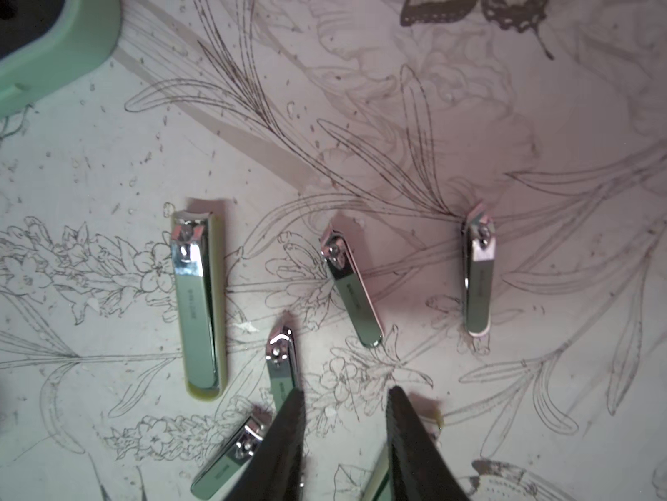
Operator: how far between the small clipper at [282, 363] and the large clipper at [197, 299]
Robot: About 4.6 centimeters
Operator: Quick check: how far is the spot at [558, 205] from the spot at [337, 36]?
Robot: About 12.3 centimeters
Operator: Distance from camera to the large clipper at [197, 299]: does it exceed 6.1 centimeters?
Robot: Yes
